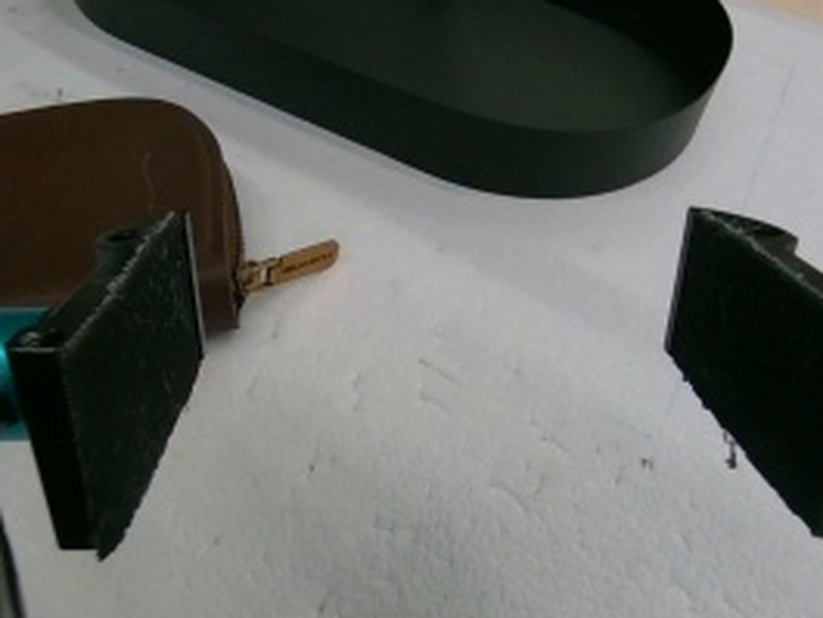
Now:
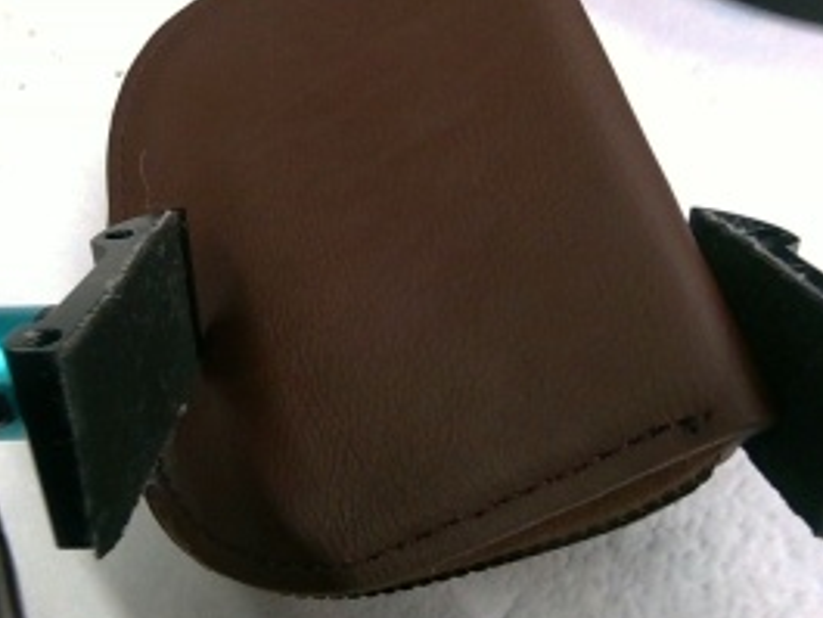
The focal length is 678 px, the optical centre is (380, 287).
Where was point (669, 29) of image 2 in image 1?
[412, 203]
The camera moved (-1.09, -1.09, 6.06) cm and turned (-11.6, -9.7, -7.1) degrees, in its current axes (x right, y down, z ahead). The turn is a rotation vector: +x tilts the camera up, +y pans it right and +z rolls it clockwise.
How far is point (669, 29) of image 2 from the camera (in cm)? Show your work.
Match in image 1: (412, 203)
Lens distortion: small
Corrected for the turn = (412, 203) rotated by (11.6, 9.7, 7.1) degrees = (554, 67)
Shift in x = 554 - 669 = -115 px
Pixels from centre = 554 - 380 = 174 px
Depth = (focal length * move right - pixels from centre * move ahead) / shift = (678 * (-1.09) - 174 * 6.06) / (-115) = (-739.02 - 1054.44) / (-115) = -1793.46 / (-115) = 15.6 cm
